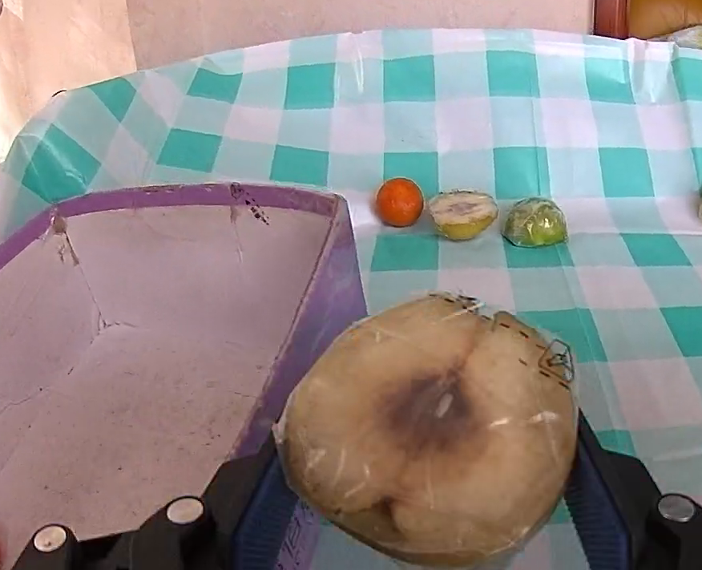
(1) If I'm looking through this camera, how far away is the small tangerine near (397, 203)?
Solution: 0.447 meters
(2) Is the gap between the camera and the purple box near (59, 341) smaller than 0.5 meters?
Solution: yes
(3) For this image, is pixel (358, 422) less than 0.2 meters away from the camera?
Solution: yes
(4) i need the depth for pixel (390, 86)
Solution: 0.507 meters
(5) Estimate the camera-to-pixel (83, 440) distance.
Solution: 0.294 meters
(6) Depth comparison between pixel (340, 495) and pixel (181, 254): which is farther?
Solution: pixel (181, 254)
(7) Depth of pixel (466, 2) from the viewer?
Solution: 0.775 meters
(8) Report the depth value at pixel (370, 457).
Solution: 0.095 meters
